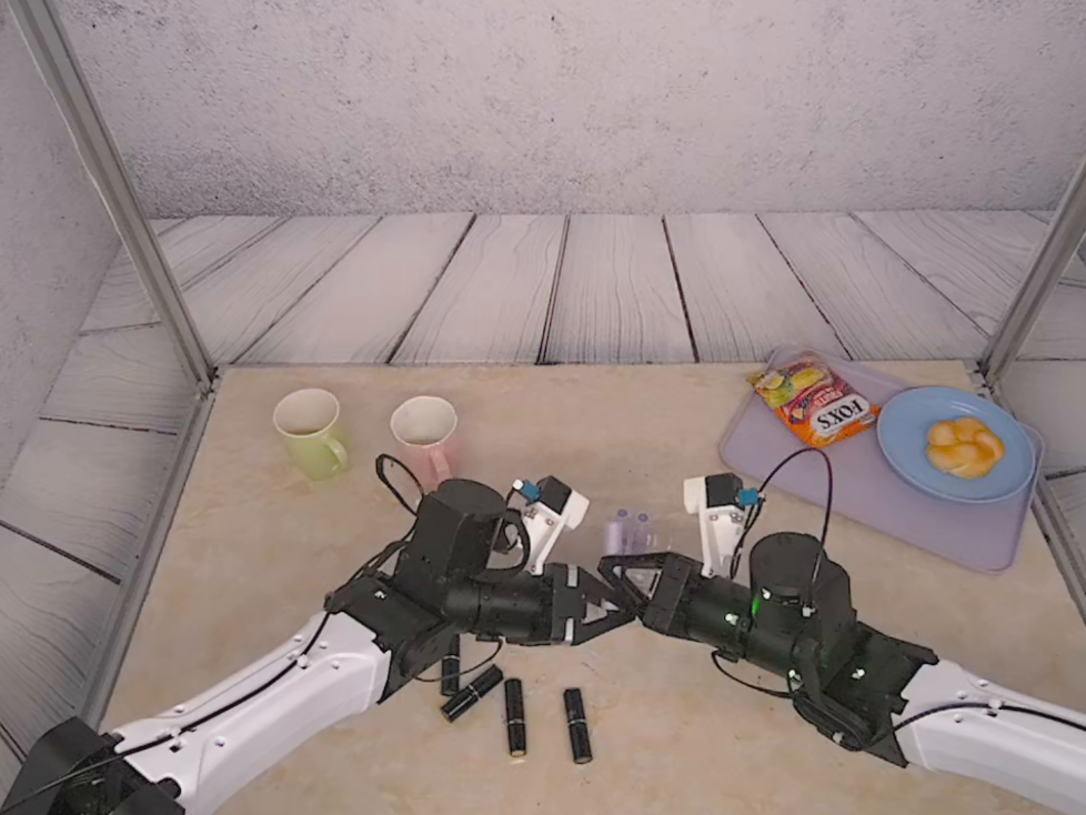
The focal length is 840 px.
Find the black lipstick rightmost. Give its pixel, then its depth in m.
(577, 721), 0.883 m
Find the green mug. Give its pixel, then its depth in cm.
(302, 418), 106.9 cm
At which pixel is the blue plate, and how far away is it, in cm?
(958, 446), 108.3 cm
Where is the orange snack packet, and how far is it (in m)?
(811, 399), 1.148 m
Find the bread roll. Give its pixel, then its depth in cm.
(964, 448), 108.9 cm
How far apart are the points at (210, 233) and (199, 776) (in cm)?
82.3
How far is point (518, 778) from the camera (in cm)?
86.3
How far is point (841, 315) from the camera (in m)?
1.204
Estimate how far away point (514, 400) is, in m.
1.209
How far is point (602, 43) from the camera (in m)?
0.917
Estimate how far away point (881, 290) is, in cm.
117.7
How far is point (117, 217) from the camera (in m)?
1.037
